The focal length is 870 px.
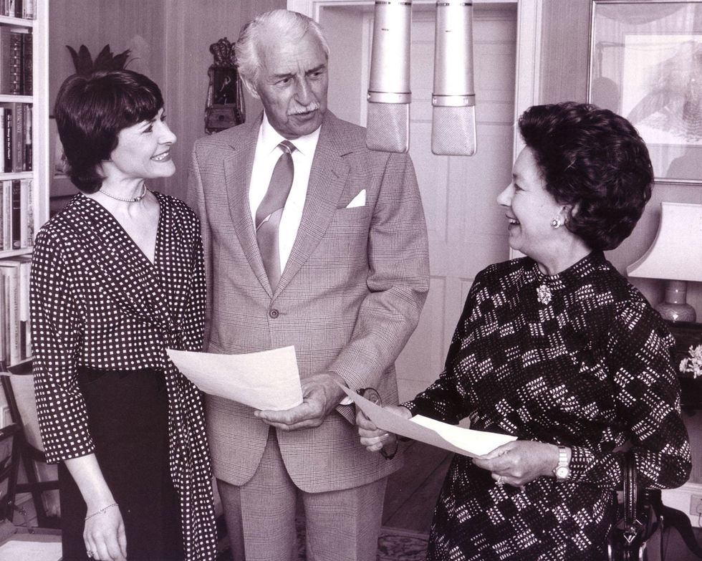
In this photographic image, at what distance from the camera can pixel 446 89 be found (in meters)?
1.11

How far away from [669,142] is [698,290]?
668 mm

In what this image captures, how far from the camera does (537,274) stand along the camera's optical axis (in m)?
1.73

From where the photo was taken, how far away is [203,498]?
2.02 metres

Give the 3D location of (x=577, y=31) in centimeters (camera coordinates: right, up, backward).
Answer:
(100, 110, -383)

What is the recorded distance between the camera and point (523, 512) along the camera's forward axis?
1.64 m

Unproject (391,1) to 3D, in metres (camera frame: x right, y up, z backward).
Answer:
(0.05, 0.35, -1.08)

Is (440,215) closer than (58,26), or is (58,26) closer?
(58,26)

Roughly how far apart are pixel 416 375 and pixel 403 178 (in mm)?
3048

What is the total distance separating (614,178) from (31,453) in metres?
2.63

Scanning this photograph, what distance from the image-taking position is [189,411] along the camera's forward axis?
1994 millimetres

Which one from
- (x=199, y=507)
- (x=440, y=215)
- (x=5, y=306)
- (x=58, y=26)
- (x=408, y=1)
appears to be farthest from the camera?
(x=440, y=215)

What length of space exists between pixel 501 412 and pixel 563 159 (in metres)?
0.50

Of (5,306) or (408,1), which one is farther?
(5,306)

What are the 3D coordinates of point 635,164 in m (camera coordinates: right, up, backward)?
(0.52, 0.21, -1.57)

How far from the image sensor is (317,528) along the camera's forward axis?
205 centimetres

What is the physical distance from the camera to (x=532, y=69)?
3.89 m

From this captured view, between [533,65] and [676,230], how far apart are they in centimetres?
99

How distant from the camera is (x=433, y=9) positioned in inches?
170

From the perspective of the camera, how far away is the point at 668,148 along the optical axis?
3.76m

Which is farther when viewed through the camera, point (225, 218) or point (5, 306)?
point (5, 306)

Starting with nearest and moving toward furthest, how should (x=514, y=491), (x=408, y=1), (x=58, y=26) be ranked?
(x=408, y=1) < (x=514, y=491) < (x=58, y=26)

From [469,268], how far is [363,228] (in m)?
2.89
